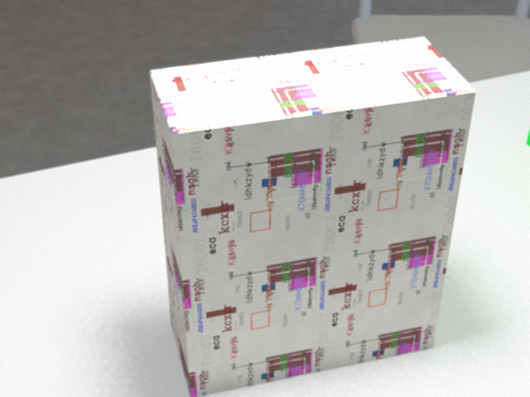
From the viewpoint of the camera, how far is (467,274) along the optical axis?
1.992 ft

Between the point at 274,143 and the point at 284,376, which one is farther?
the point at 284,376

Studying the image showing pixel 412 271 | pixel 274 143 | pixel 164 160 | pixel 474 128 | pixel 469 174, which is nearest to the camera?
pixel 274 143

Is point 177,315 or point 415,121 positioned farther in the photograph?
point 177,315

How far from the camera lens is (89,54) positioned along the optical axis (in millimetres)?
2950

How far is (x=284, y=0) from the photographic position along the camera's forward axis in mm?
3321

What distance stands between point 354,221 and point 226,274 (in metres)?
0.074

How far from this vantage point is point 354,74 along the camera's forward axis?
452mm

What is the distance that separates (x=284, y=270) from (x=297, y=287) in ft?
0.053

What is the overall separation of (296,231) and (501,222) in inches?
9.93

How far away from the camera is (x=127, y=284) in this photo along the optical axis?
1.958ft

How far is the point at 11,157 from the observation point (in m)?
2.435

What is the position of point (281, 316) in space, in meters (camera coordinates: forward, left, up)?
(0.495, -0.009, -0.067)

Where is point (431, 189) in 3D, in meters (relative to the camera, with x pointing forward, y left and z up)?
(0.470, -0.090, 0.005)

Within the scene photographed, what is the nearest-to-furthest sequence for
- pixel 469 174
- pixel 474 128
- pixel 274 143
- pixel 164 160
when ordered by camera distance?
pixel 274 143 → pixel 164 160 → pixel 469 174 → pixel 474 128

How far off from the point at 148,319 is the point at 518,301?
0.248 metres

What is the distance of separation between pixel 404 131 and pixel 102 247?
0.275 m

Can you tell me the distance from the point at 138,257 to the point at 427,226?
8.96 inches

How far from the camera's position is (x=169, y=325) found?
565mm

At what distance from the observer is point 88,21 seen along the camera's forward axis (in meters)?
3.158

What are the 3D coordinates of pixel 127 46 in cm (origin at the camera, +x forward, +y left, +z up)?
(299.7, 47.6, 52.4)

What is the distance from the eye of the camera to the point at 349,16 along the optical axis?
10.504 ft

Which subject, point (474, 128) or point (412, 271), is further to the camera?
point (474, 128)
